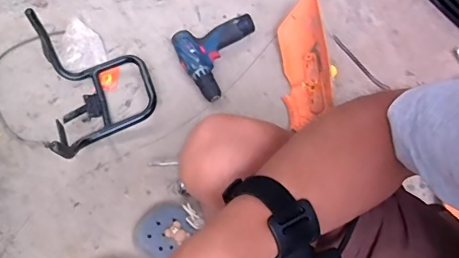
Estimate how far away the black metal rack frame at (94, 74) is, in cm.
88.4
